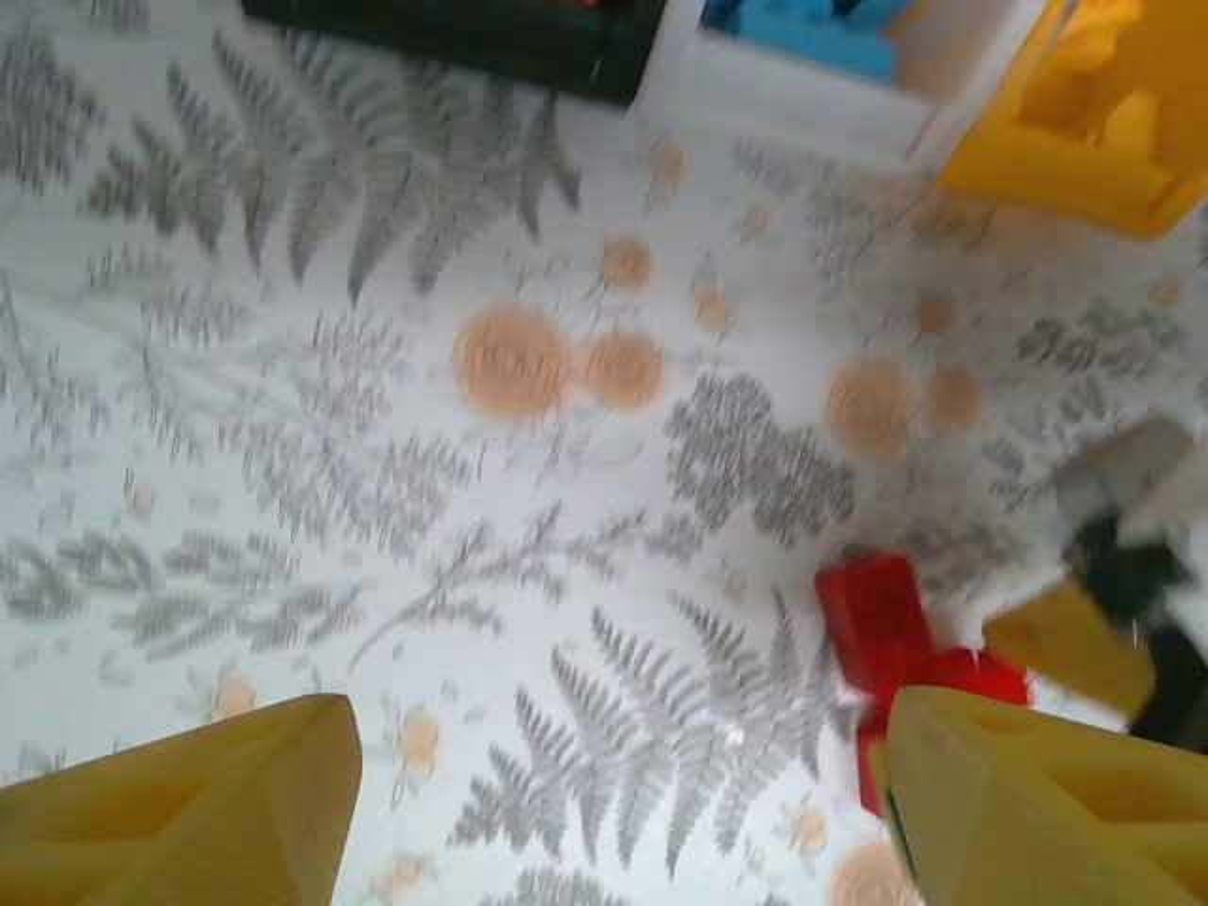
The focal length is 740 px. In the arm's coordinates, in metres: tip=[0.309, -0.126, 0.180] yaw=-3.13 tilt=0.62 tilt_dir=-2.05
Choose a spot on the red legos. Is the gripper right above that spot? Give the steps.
Red legos: pixel (888, 623)
Spot straight below the gripper: (466, 598)
Error right in the picture ≈ 0.154 m
Error up in the picture ≈ -0.015 m
Picture right, in the arm's axes = (cos(yaw), sin(yaw)) = (cos(-3.13), sin(-3.13)) = (-1.000, -0.012)
Picture up, in the arm's axes = (-sin(yaw), cos(yaw)) = (0.012, -1.000)
Move = error right · picture right + error up · picture up = 0.154 · (-1.000, -0.012) + (-0.015) · (0.012, -1.000) = (-0.154, 0.013) m
Goal = tip + move = (0.309, -0.126) + (-0.154, 0.013) = (0.155, -0.113) m
Length of the move = √((-0.154)² + 0.013²) = 0.155 m
Lined up (within 0.02 m)? 0.155 ≥ 0.02, so no
